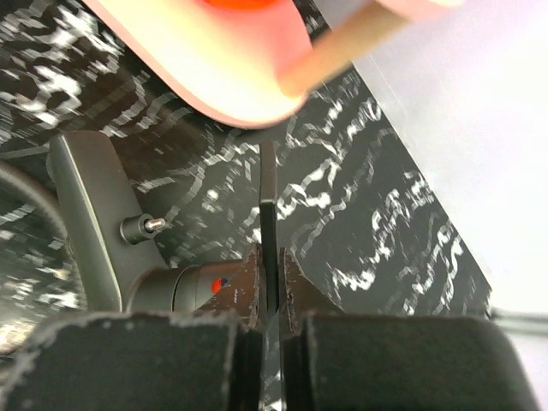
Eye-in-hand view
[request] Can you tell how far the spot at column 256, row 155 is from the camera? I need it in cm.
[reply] ~32.6 cm.
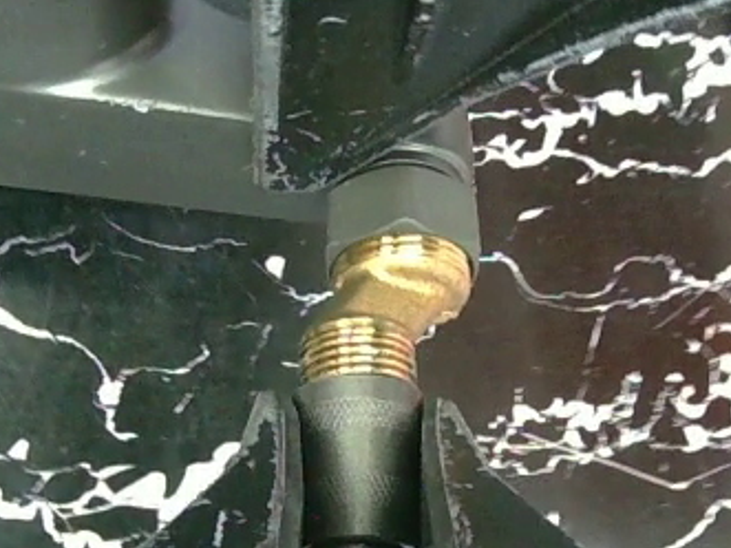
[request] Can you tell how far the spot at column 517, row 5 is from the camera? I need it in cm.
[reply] ~12.7 cm.
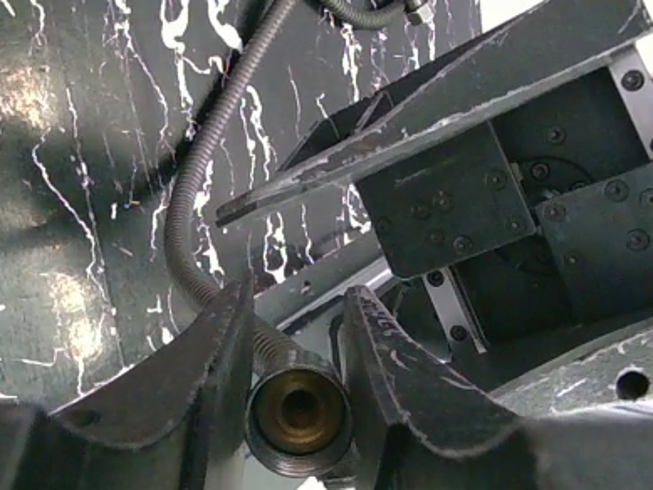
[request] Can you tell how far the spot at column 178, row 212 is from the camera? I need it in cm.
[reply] ~38.4 cm.
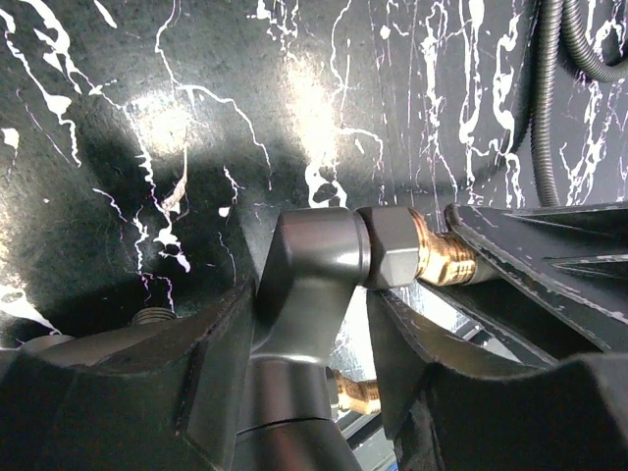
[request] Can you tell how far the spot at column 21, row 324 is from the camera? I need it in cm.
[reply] ~16.3 cm.
